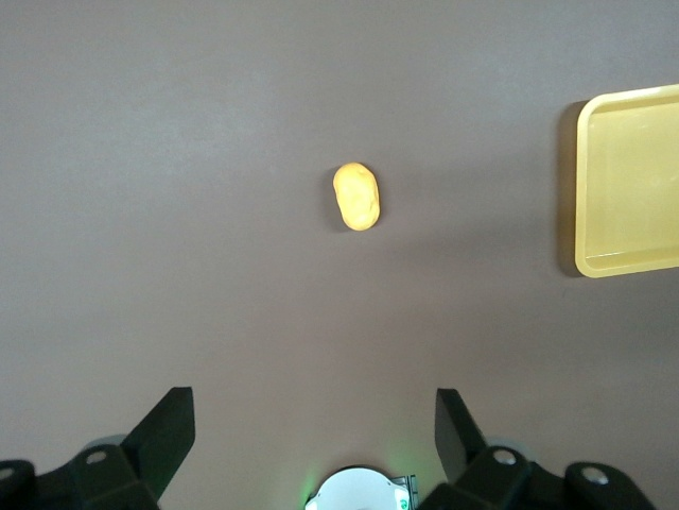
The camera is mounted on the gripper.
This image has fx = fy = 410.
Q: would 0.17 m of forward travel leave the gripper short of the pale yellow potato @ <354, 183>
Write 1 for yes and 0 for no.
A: 1
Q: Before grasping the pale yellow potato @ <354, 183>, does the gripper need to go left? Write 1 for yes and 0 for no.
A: 0
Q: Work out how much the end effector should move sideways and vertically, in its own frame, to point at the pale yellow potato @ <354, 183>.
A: 0.025 m to the right, 0.128 m up
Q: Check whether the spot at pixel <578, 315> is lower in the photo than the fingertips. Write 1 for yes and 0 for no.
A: 0
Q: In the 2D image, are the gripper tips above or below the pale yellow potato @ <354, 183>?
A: below
